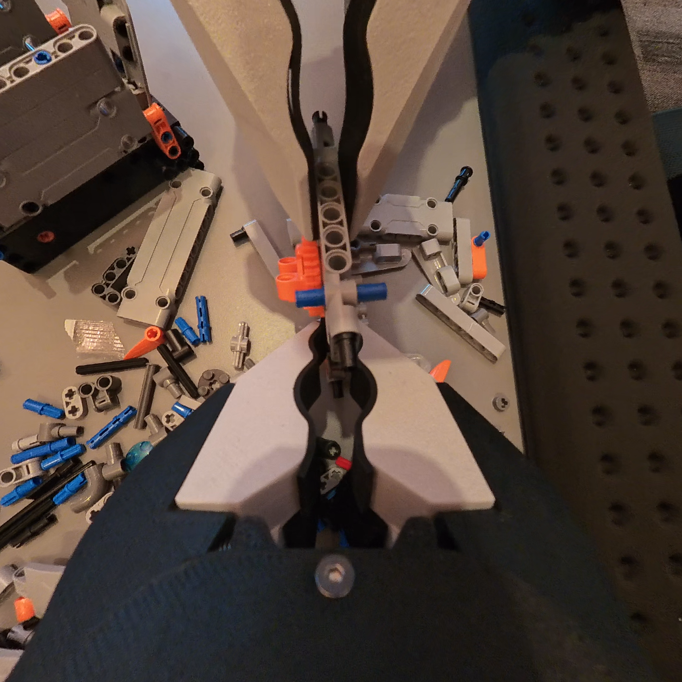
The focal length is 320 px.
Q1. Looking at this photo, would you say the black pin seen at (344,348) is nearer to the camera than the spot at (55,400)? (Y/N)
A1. Y

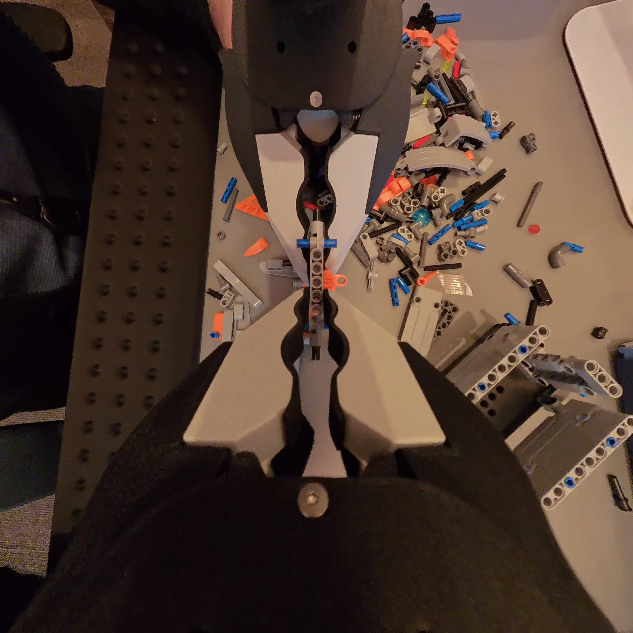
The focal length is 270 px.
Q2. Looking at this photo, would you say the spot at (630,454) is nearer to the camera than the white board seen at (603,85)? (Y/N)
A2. Y

